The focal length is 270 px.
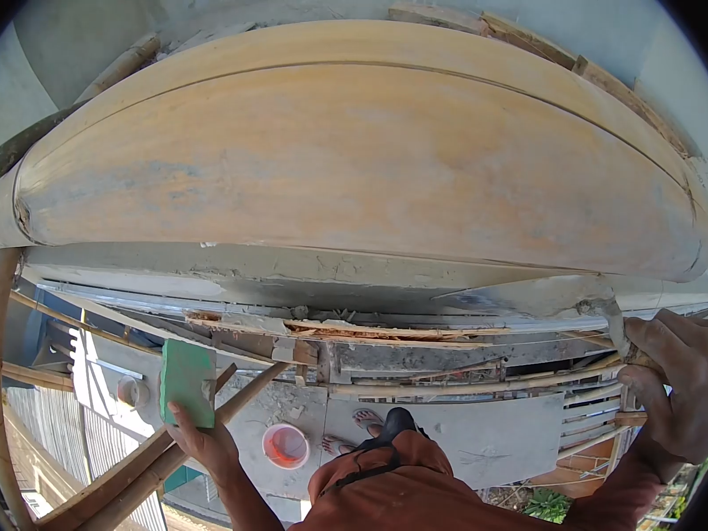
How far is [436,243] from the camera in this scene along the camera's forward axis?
178 millimetres

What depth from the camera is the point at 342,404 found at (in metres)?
1.295

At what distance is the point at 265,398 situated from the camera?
129.1cm

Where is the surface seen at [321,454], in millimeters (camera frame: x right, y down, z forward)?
(-151, 946, 1123)

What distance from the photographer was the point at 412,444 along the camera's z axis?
0.483 meters

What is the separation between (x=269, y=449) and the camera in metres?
1.058

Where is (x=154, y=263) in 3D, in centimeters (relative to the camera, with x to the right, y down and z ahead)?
(-16.3, -0.3, 18.0)

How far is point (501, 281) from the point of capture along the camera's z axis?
0.510ft

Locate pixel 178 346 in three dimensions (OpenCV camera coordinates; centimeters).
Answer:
(-23.0, 10.6, 29.2)

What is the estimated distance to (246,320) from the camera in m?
0.136

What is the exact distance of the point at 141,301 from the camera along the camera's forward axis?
248 millimetres

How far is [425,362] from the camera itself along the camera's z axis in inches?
89.71

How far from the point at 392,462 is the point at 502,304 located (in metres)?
0.397
